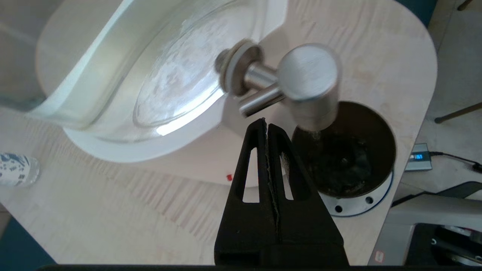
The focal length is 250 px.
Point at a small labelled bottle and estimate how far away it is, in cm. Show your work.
Pixel: (17, 169)
Edges: (20, 154), (20, 187)
Apparent span = 187 − 154 = 33 px
Physical span ≈ 7.0 cm
Distance from the camera = focal length × physical span ÷ apparent span = 250 × 7.0 ÷ 33 = 53.0 cm
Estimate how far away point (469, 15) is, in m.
1.006
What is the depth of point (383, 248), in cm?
72.3
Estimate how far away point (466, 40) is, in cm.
99.0
